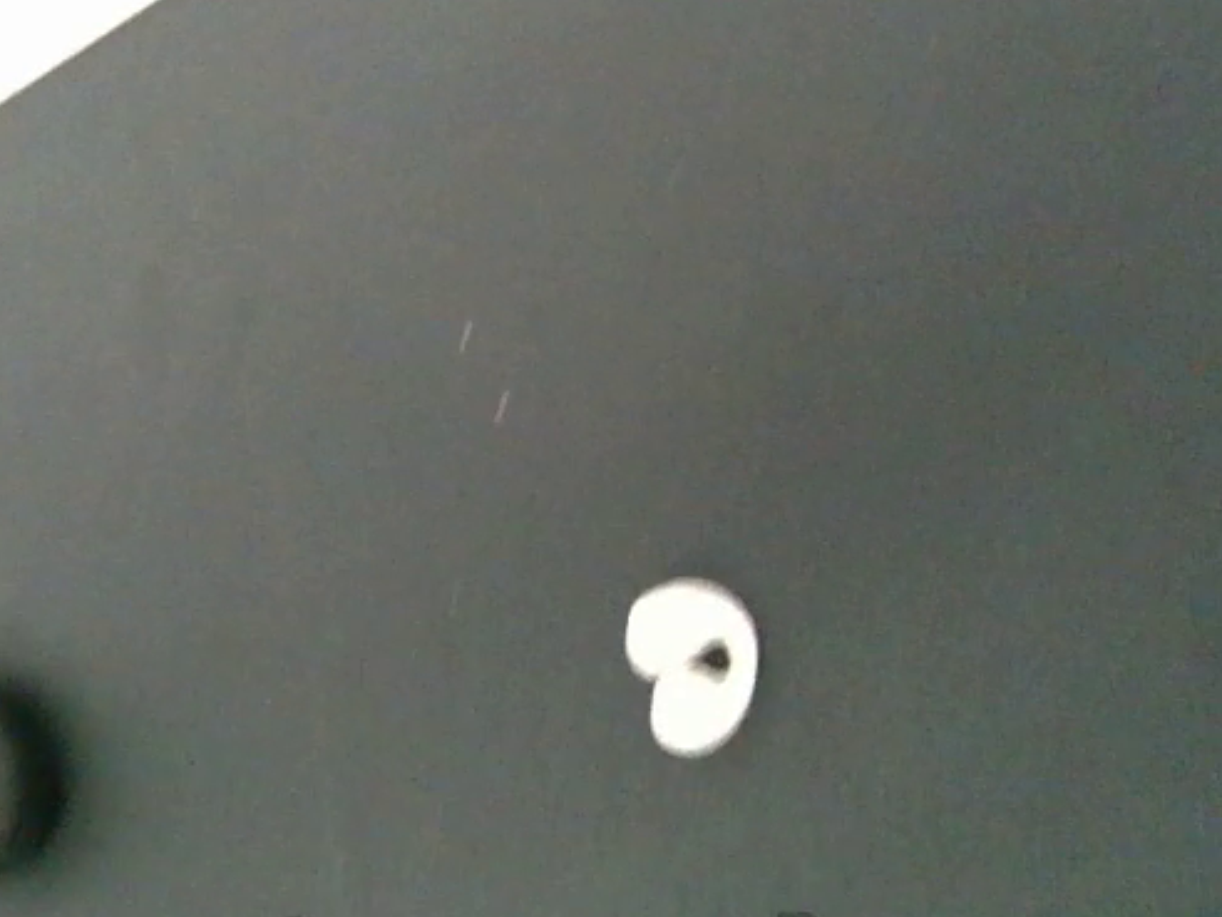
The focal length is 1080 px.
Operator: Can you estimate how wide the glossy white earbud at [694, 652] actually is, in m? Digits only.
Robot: 0.023
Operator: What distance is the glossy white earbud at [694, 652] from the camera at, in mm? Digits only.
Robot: 213
